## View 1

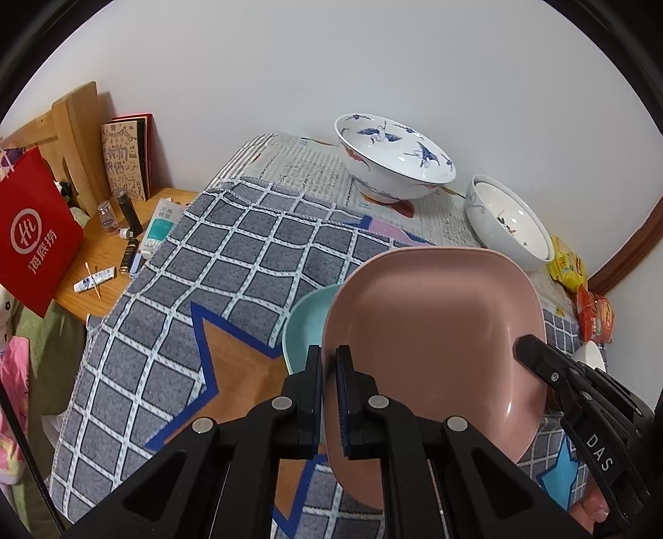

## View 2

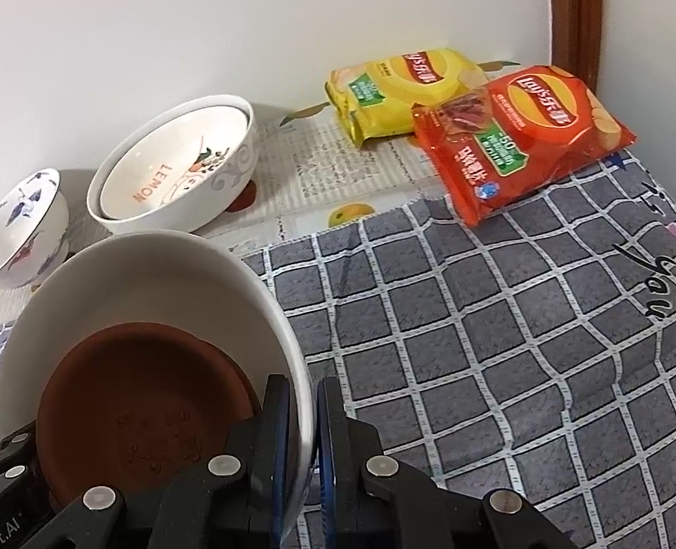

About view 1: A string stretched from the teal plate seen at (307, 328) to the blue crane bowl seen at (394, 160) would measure 32 centimeters.
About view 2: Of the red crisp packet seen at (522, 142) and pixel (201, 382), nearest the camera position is pixel (201, 382).
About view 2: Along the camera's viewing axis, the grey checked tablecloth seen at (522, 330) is 25 centimeters out.
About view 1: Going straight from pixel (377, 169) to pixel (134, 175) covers 55 centimeters.
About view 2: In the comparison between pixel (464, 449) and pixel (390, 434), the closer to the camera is pixel (464, 449).
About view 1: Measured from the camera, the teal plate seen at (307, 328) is 20 centimeters away.
